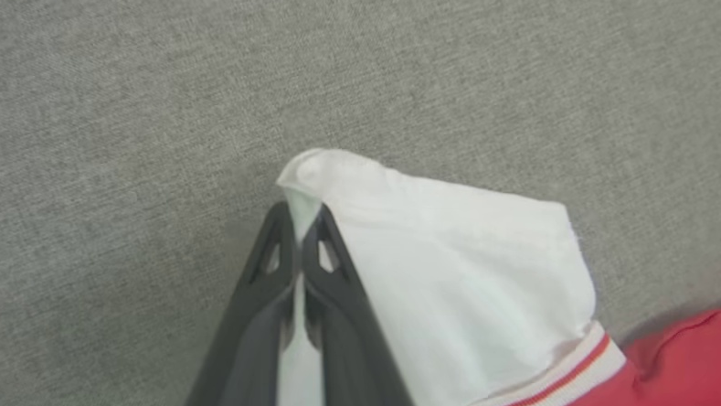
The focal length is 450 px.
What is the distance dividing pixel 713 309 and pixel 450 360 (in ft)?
0.367

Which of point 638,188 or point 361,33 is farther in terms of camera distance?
point 638,188

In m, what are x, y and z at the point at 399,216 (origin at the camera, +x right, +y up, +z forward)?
(0.013, -0.004, 0.154)

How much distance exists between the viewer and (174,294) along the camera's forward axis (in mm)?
133

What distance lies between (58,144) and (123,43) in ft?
0.125

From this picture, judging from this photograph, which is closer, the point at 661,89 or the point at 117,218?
the point at 117,218

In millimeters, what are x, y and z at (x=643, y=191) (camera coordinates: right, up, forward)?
(109, 5, 192)

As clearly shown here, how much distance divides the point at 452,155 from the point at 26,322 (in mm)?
148

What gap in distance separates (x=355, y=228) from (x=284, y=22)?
7.3 cm

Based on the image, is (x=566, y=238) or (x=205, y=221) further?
(x=566, y=238)

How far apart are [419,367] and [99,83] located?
13.9 centimetres

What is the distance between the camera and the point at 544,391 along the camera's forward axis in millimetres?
168

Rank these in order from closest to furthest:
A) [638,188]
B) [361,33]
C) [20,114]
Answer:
[20,114] < [361,33] < [638,188]

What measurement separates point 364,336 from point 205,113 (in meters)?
0.095

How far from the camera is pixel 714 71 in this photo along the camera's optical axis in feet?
0.677

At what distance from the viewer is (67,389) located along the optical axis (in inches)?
4.82

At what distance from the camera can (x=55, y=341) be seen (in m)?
0.121

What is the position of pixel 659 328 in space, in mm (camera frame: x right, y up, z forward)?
(116, -49, 195)

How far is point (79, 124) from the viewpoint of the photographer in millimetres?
124

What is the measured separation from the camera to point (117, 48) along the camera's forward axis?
12.8 cm

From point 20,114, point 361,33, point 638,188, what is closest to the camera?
point 20,114

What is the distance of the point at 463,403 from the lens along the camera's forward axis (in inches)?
6.33

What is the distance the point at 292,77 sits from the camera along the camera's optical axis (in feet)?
0.479
